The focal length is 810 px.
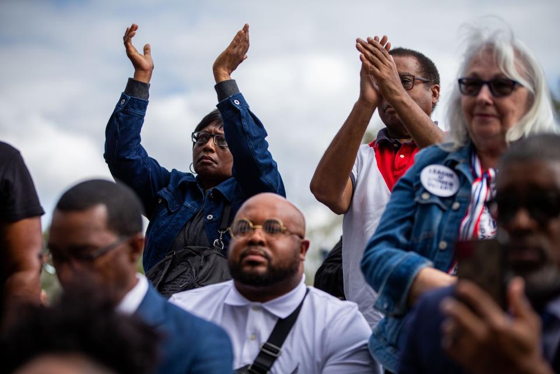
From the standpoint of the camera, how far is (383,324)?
355 cm

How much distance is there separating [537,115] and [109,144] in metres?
3.02

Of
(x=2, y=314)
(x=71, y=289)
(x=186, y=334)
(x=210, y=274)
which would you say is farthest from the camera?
(x=210, y=274)

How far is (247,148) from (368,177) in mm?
822

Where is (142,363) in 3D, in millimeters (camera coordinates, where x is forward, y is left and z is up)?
(2248, 384, -491)

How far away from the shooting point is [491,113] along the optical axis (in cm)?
343

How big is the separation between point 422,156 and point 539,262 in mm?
1212

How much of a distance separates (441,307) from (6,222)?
244 cm

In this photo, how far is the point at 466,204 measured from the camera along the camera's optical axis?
3379 millimetres

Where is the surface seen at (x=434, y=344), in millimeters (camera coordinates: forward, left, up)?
(2559, -492, -500)

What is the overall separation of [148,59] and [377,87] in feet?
6.09

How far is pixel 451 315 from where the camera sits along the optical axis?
86.7 inches

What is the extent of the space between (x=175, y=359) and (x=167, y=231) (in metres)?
2.22

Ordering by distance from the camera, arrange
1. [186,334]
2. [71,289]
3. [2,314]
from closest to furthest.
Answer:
[71,289] < [186,334] < [2,314]

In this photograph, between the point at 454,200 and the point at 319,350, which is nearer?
the point at 454,200

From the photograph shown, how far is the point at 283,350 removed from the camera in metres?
4.07

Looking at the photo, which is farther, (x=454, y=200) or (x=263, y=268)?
(x=263, y=268)

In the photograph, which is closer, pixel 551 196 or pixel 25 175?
pixel 551 196

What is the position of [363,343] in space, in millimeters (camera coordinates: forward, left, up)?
(4078, -424, -790)

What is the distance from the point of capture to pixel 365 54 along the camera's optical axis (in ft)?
15.5

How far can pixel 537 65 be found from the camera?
3.53 m

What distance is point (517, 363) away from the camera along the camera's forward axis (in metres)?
2.11

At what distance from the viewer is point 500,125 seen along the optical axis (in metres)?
3.43
